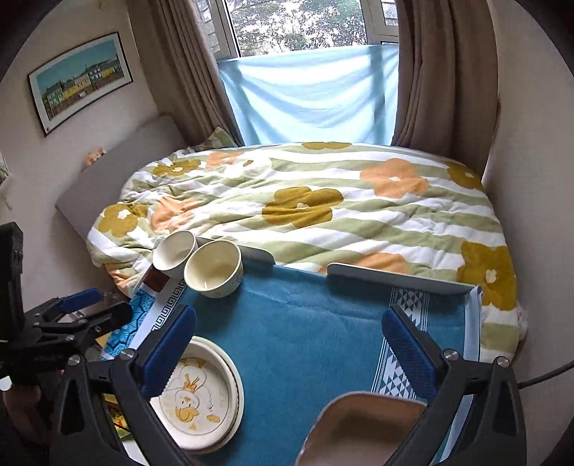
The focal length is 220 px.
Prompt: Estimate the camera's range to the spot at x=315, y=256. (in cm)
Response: 64.5cm.

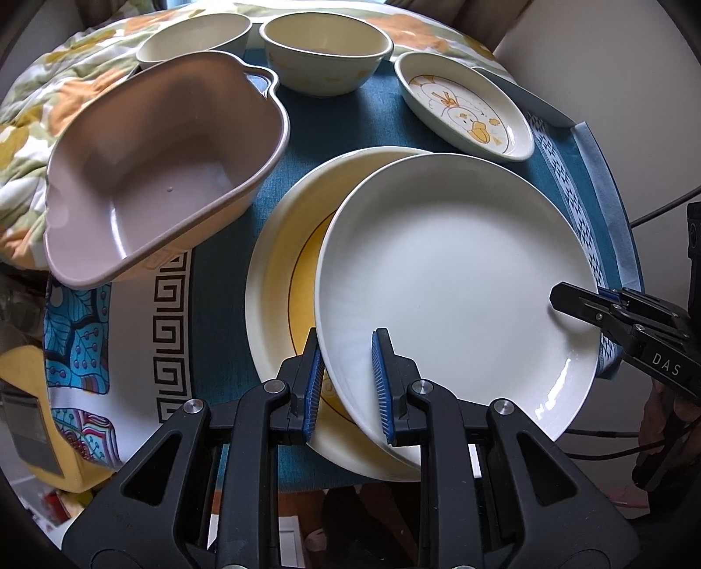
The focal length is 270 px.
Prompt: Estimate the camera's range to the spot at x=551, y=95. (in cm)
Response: 68.9cm.

